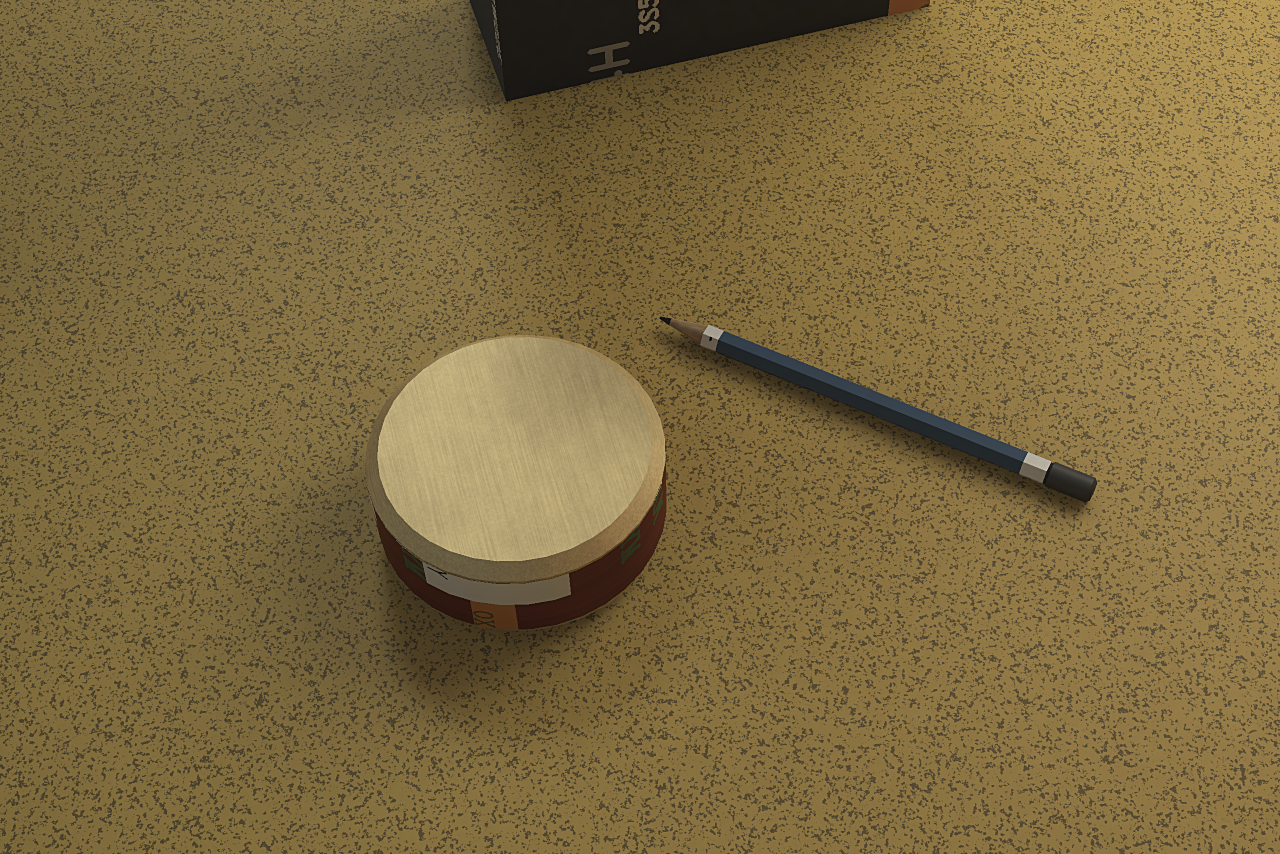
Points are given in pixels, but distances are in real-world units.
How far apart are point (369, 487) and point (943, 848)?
184mm

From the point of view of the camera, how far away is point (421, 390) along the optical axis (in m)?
0.527

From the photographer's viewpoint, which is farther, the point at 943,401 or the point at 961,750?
the point at 943,401

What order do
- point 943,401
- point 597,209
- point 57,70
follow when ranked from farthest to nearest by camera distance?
point 57,70
point 597,209
point 943,401

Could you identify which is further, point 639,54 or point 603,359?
point 639,54

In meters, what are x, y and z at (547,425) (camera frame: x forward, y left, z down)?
(0.519, 0.026, 0.000)

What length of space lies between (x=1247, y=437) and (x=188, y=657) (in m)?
0.319

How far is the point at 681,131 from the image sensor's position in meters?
0.634

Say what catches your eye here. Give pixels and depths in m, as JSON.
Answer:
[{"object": "can", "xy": [518, 482], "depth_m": 0.508}]

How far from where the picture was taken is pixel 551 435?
0.517m

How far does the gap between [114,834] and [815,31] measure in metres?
0.366

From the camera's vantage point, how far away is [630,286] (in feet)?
1.948

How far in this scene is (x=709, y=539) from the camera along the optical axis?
21.14 inches

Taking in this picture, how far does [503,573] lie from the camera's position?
49.4 centimetres

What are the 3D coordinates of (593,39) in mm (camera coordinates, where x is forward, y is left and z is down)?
(632, 16, -134)

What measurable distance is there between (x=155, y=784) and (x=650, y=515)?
153 mm

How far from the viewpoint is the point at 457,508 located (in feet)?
1.651

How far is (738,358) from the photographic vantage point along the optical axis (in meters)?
0.570
